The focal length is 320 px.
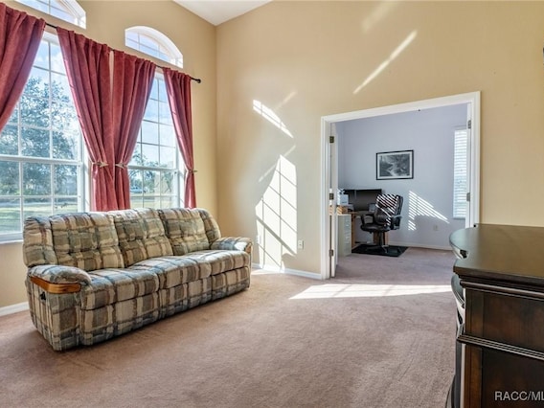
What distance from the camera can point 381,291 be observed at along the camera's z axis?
368cm

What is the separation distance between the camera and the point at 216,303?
326 centimetres

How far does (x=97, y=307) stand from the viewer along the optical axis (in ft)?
7.54

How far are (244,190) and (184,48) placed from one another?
7.26ft

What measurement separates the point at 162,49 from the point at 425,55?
335 centimetres

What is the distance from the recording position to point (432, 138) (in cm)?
635

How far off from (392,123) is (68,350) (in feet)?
21.4

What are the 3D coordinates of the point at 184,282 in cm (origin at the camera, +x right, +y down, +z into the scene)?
(-80, 71, 292)

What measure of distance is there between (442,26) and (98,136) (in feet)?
12.5

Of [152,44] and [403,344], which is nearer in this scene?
[403,344]

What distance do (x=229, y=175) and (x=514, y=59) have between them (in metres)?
3.62

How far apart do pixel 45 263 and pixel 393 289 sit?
3.44 metres

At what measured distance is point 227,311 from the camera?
3029mm

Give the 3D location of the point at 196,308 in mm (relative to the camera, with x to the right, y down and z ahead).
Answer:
(-727, 1009, 3097)

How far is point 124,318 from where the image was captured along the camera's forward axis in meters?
2.47

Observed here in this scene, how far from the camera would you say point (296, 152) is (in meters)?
4.38

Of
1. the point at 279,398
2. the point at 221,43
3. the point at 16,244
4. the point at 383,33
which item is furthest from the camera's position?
the point at 221,43

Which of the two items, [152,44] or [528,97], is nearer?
[528,97]

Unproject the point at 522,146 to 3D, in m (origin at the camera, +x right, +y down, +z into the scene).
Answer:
(2.30, -0.53, 3.08)

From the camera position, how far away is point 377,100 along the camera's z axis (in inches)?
149

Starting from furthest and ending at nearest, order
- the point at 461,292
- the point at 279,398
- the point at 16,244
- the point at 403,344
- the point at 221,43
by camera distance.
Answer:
the point at 221,43 → the point at 16,244 → the point at 403,344 → the point at 279,398 → the point at 461,292

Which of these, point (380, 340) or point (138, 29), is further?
point (138, 29)

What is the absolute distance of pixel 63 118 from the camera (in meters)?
3.38
